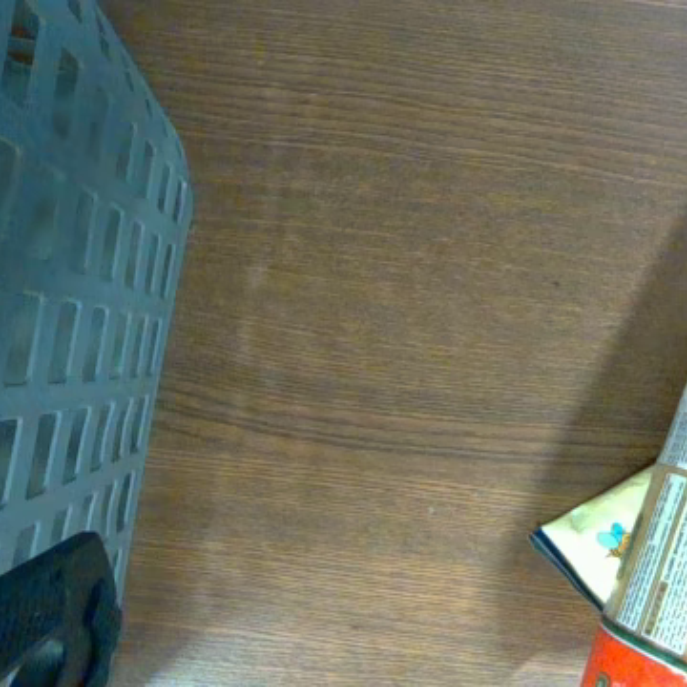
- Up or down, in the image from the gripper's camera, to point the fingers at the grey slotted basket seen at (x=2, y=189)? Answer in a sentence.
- Go up to aim at the grey slotted basket.
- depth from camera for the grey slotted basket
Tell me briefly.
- Close to 17.7 cm.
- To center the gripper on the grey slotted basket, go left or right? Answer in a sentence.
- That's left.
